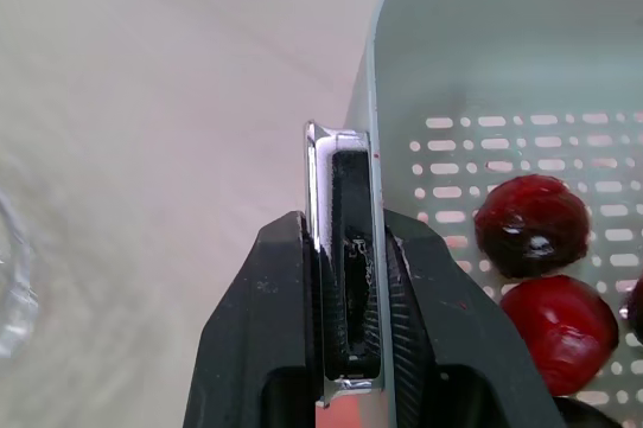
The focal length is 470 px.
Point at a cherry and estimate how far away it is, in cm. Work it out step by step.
Position in the image: (530, 223)
Opposite edges: (478, 243), (585, 207)
Apparent size = √((585 - 478)² + (243 - 207)²) = 113 px
Real size ≈ 3.1 cm
Depth = focal length × real size / apparent size = 470 × 3.1 / 113 = 12.9 cm
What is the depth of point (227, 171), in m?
0.269
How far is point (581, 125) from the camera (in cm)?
15.2
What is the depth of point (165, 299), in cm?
23.4
